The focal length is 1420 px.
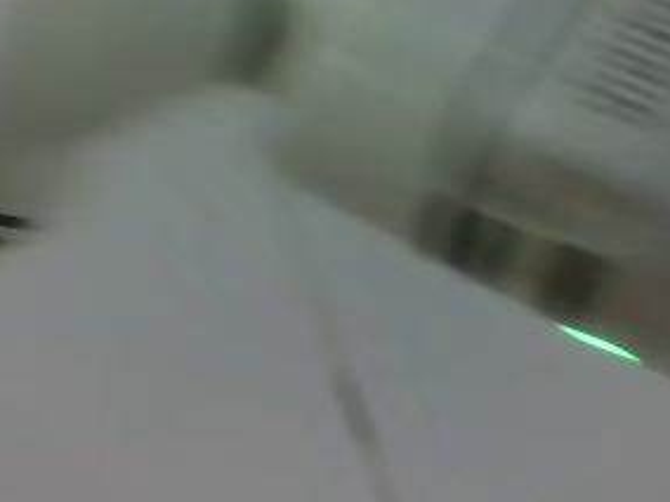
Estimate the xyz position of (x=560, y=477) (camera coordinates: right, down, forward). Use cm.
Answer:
(14.0, 14.0, 90.8)

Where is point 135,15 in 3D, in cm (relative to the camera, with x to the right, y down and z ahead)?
(-5.9, -7.0, 42.0)

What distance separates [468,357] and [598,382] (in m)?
0.086

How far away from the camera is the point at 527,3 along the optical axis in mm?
901

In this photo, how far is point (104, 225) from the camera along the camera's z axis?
85.5 centimetres

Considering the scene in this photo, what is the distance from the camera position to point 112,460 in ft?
2.817

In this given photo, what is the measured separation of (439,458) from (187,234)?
20.8 cm

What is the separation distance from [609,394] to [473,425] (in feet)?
0.297

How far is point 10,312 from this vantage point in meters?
0.846

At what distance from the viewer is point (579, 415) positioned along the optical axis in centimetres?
91.0

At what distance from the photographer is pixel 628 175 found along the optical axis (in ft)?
1.279

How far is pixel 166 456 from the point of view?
2.836 ft

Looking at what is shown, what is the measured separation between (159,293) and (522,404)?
0.776 feet

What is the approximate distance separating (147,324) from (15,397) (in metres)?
0.087

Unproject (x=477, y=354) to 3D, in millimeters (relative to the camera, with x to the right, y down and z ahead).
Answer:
(89, 64, 898)

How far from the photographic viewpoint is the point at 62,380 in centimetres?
85.3

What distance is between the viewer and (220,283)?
869mm

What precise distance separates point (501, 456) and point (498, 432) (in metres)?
0.014
